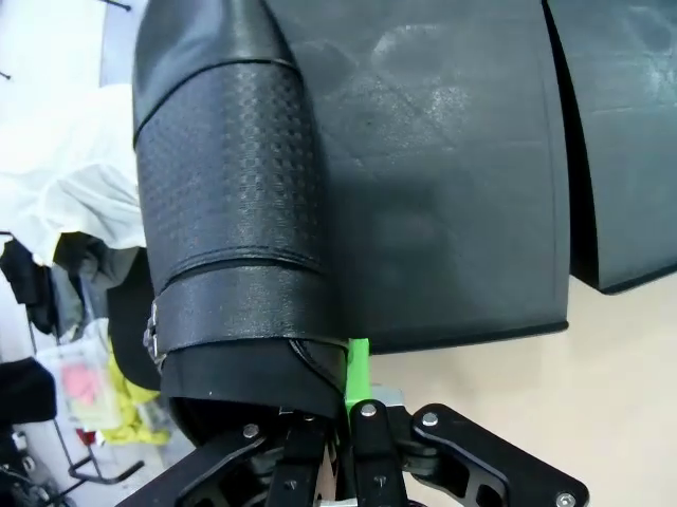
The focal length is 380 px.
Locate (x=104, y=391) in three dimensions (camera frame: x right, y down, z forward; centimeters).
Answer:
(-86.0, 47.4, 113.7)

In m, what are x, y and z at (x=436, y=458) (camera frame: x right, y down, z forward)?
(0.026, 0.056, 0.096)

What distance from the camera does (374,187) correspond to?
192 mm

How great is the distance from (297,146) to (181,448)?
1546 millimetres

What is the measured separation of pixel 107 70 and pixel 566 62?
183.4 centimetres

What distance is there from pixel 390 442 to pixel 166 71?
0.523ft

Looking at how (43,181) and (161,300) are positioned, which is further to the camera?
(43,181)

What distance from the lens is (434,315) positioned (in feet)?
0.676

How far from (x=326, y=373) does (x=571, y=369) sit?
243mm

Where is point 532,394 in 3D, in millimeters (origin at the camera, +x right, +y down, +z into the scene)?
(148, 106, 264)

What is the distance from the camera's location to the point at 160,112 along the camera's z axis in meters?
0.133

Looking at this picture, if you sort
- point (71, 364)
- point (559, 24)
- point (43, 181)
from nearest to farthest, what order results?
point (559, 24)
point (43, 181)
point (71, 364)

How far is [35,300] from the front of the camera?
1.140 m

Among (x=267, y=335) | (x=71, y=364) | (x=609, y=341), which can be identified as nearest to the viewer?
(x=267, y=335)

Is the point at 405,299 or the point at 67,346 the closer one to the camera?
the point at 405,299

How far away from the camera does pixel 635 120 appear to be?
17.0 cm

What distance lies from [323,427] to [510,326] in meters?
0.142

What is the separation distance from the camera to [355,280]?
206mm

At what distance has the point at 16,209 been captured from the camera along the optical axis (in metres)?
0.551

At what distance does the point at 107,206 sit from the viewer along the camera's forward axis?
26.60 inches

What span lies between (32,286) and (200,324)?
60.86 inches

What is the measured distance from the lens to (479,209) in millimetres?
190

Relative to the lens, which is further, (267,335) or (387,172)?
(387,172)
